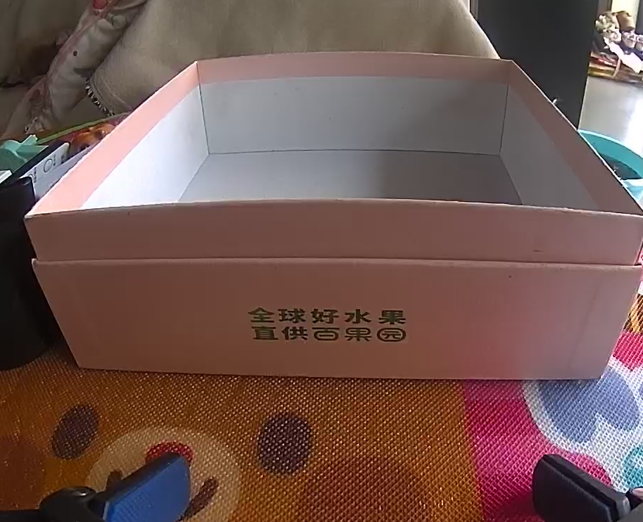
Q: How far is the surface at (x=156, y=141) from me, looking through this camera in cm? Number only.
A: 25.9
Q: In this picture, how far from the camera is the surface at (x=291, y=98) in cm? Number only.
A: 32.3
Q: How much farther off is the surface at (x=469, y=347) than the surface at (x=420, y=501) in cm? Number only.
A: 2.8
